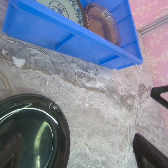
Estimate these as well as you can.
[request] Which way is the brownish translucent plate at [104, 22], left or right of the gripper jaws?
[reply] right
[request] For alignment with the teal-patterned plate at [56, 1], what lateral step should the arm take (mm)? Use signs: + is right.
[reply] -48
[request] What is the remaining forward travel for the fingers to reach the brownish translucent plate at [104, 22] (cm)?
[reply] 37.2
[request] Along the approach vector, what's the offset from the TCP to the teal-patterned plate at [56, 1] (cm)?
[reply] 25.1
